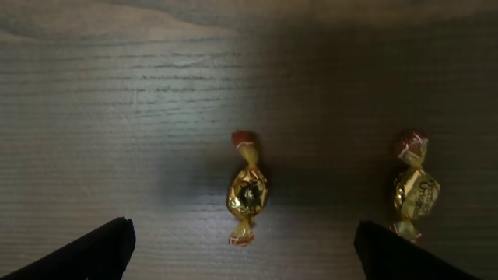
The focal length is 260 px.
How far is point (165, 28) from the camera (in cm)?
12.2
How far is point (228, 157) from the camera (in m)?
0.134
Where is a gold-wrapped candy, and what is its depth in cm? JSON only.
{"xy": [247, 190], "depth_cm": 12.5}
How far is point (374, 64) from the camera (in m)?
0.123
